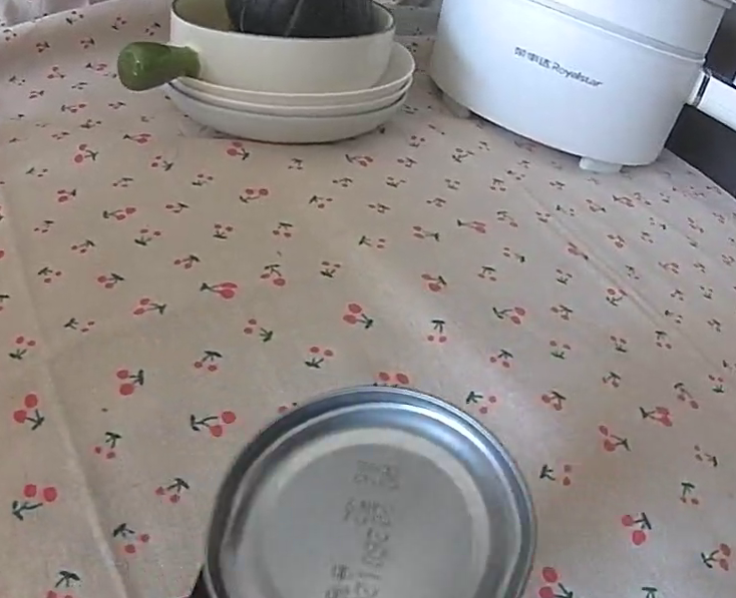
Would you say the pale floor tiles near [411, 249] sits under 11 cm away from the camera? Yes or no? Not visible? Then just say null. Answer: null
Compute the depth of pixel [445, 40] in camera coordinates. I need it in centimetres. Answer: 46.5
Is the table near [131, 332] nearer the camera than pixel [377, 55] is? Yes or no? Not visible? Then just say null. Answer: yes
